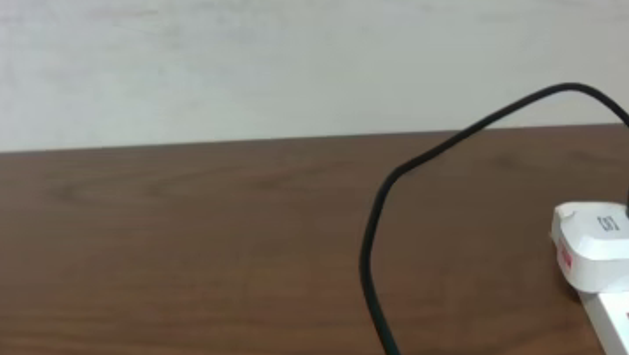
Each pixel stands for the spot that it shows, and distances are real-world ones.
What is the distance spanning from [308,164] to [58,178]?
0.840 feet

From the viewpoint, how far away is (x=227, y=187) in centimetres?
54.9

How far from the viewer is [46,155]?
669mm

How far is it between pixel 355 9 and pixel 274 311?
1.086 ft

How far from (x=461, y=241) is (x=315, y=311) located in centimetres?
12.9

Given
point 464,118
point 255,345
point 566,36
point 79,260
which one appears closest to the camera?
point 255,345

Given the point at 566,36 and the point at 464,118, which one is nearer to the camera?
the point at 566,36

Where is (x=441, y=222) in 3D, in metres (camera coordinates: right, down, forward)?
(0.103, 0.036, 0.450)

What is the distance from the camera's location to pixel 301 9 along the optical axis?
584 mm

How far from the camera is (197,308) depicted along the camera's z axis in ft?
1.281

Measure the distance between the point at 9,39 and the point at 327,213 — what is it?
0.388 m

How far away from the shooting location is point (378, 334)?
34.3 cm

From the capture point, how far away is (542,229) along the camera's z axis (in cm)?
42.5

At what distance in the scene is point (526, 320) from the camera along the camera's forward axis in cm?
33.7

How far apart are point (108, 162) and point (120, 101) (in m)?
0.068

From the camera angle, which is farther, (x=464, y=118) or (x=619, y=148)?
(x=464, y=118)

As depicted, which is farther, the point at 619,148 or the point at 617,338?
the point at 619,148

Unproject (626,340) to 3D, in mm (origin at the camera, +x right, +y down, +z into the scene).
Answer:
(165, 86, 280)

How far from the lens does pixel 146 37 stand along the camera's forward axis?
2.007ft

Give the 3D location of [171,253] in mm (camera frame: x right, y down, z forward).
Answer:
(-111, 61, 457)

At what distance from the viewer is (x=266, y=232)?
1.535ft

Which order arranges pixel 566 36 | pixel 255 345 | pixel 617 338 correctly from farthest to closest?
pixel 566 36
pixel 255 345
pixel 617 338

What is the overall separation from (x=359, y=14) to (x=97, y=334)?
0.379m
